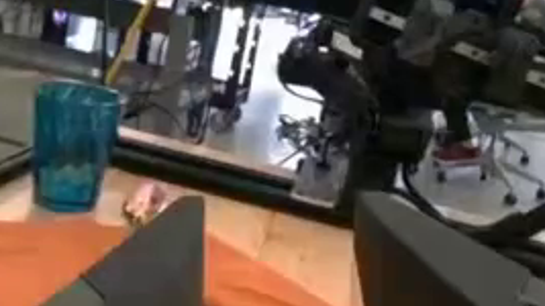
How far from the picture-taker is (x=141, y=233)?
8.9 cm

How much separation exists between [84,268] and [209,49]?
8.004ft

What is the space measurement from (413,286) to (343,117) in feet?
2.261

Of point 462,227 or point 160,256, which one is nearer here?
point 160,256

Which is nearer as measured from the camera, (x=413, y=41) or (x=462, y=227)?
(x=413, y=41)

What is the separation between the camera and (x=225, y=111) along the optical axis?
12.962 feet

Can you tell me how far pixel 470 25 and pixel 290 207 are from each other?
0.300 meters

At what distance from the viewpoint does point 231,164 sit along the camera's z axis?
0.854 metres

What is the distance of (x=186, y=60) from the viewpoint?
8.793ft

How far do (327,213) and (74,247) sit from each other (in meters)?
0.310

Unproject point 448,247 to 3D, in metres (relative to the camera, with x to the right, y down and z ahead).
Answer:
(0.022, 0.012, 0.086)

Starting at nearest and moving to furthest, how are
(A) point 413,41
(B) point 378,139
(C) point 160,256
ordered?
(C) point 160,256 → (A) point 413,41 → (B) point 378,139

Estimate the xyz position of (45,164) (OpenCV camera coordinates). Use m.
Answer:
(-0.222, 0.011, 0.631)

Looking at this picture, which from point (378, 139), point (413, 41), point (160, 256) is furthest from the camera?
point (378, 139)

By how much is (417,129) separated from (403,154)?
0.036 meters

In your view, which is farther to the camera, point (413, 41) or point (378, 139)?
point (378, 139)

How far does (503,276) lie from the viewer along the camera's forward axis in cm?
7.8

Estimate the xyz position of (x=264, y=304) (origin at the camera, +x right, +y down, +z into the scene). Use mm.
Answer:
(-7, 113, 503)

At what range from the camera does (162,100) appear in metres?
2.757

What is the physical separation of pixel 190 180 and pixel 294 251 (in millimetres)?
177

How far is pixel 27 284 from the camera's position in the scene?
0.493 m

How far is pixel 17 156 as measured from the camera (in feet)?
2.297

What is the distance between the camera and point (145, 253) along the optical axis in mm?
81
